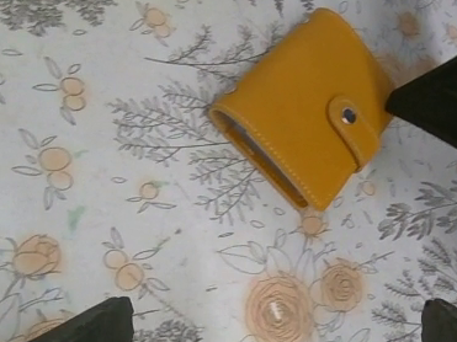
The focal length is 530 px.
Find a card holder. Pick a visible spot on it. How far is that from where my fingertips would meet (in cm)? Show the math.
Where the fingertips would meet: pixel (278, 312), depth ≈ 14.9 cm
Card holder: pixel (303, 119), depth ≈ 27.6 cm
Forward = object depth - fingertip depth = 27.6 - 14.9 = 12.7 cm
Right of the fingertips ≈ 1.1 cm
Down from the fingertips ≈ -8.4 cm
Straight-line distance = sqrt(forward^2 + right^2 + down^2) = sqrt(12.7^2 + 1.1^2 + (-8.4)^2) = 15.3 cm
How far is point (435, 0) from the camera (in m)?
0.385
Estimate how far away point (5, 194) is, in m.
0.218
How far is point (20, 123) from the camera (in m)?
0.226
